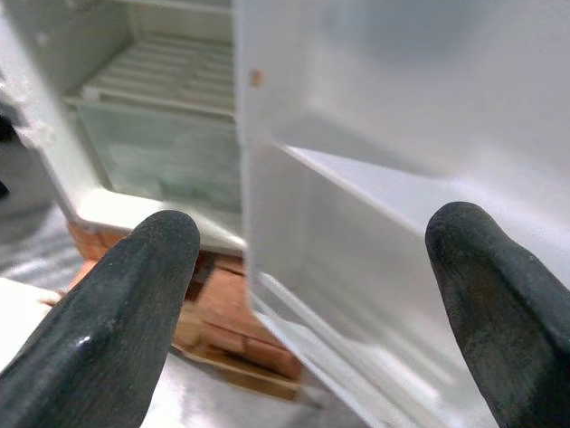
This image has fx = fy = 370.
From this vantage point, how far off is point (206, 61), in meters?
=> 0.689 meters.
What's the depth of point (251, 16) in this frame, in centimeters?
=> 26.1 centimeters.
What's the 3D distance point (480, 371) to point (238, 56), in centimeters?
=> 26.7 centimeters.
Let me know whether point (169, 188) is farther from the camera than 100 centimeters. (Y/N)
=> N.
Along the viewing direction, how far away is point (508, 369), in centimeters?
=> 6.8 centimeters.
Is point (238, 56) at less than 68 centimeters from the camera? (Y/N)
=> Y.
